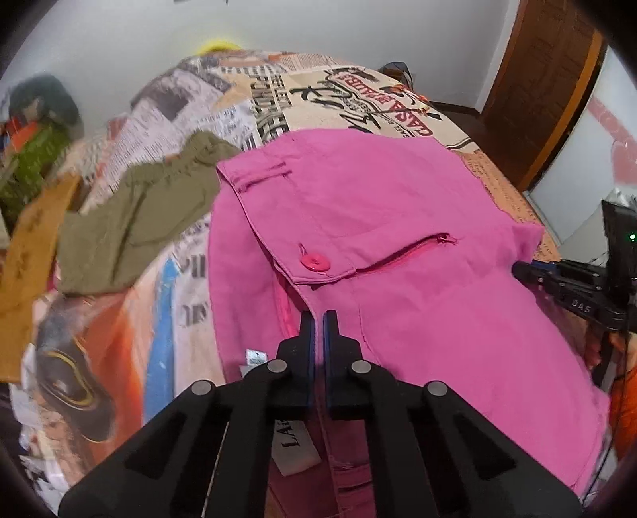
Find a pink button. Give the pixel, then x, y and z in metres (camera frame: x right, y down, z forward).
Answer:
[314,263], at (-0.003, 0.004, 0.143)

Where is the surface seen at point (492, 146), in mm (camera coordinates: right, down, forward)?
(1355, -865, 1426)

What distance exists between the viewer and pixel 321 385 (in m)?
0.096

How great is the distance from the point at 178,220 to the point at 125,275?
9.5cm

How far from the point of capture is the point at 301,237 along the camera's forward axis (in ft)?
0.513

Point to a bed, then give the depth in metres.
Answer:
(338, 92), 0.405 metres

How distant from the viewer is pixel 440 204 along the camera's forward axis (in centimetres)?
21.1

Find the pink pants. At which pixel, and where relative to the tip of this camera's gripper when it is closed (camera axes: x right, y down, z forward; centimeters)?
[398, 239], offset (5.5, -4.7, 3.3)

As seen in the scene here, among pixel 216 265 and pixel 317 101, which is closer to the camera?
pixel 216 265

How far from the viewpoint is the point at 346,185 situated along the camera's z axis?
193 millimetres

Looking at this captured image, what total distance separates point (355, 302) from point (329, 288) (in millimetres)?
17

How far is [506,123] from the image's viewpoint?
139.4 centimetres

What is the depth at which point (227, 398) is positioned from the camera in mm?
65

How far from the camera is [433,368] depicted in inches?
4.43

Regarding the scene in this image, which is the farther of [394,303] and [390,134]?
[390,134]

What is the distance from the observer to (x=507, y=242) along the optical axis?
183 millimetres

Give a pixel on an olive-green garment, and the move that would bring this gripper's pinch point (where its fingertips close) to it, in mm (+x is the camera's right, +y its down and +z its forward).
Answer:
(135,223), offset (-242, -79, 124)

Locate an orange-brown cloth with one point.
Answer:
(28, 255)

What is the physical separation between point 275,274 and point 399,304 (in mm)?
76

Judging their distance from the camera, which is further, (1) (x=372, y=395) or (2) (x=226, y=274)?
(2) (x=226, y=274)

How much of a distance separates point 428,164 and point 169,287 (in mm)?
302

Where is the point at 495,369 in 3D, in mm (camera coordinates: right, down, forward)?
(109, 69, 111)

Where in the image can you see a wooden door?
[545,80]
